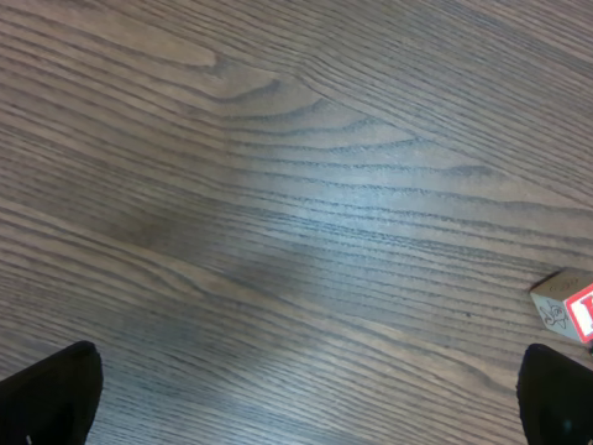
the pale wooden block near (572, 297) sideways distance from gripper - right 16.0 cm
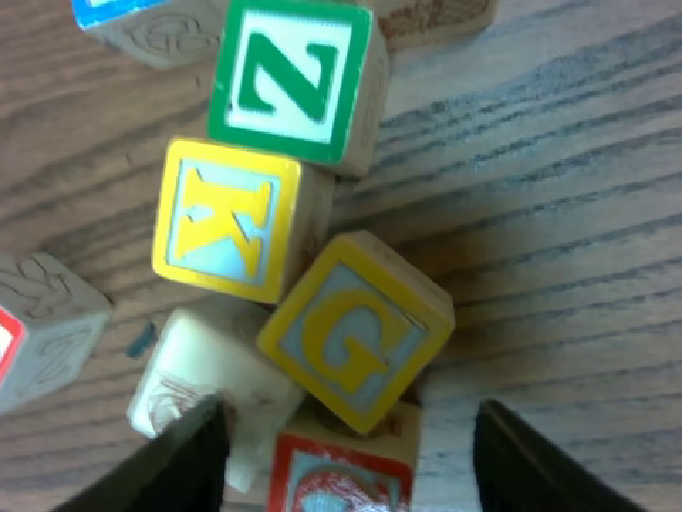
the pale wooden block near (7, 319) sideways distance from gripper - left 8.1 cm
